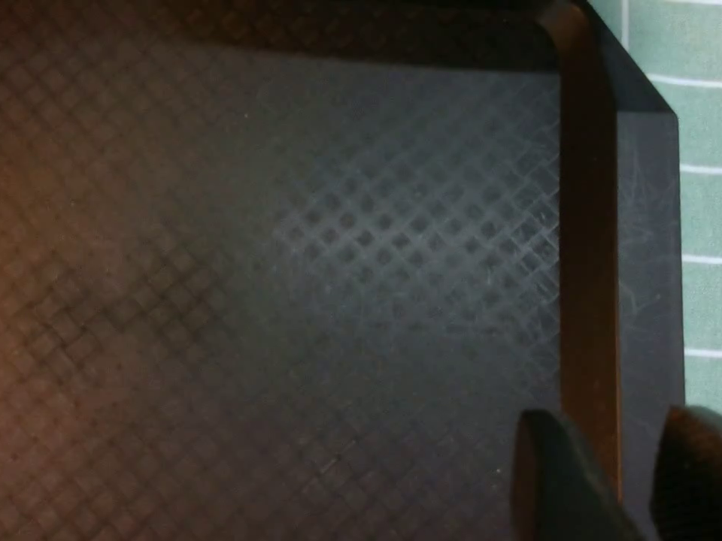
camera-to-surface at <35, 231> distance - 27.6cm.
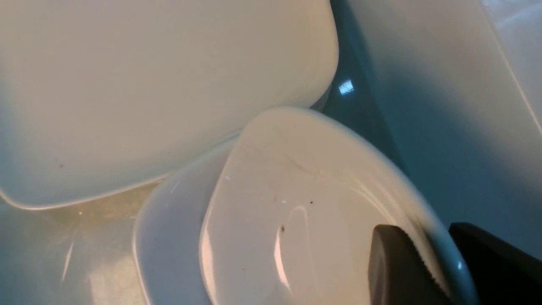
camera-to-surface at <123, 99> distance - 24.5cm.
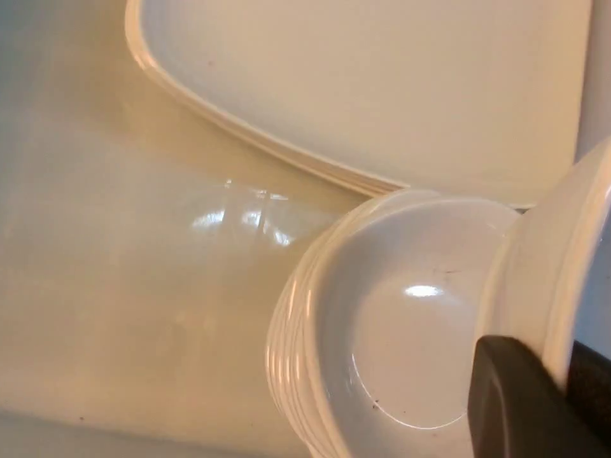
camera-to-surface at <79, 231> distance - 27.5cm.
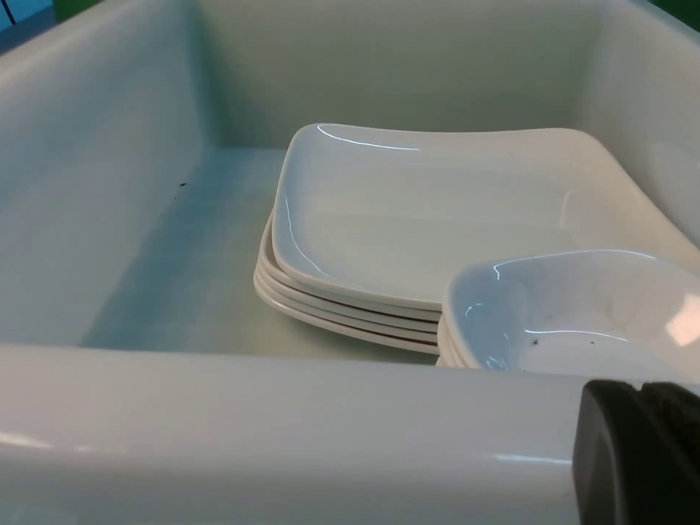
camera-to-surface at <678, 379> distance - 26.2cm.
